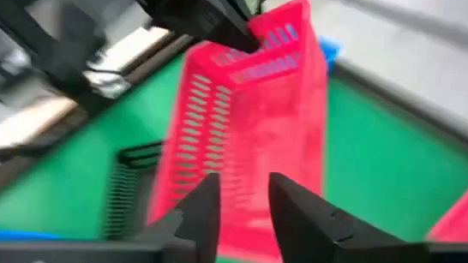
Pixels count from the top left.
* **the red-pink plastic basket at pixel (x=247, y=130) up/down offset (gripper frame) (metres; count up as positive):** -0.026
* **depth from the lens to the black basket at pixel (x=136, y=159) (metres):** 0.463
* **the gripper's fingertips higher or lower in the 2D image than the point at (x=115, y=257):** higher
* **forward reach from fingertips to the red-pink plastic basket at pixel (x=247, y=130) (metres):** 0.138
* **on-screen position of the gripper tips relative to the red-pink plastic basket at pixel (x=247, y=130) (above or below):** below
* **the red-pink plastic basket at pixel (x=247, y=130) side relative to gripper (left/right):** right
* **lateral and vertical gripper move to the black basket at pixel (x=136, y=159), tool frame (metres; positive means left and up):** 0.146, -0.143
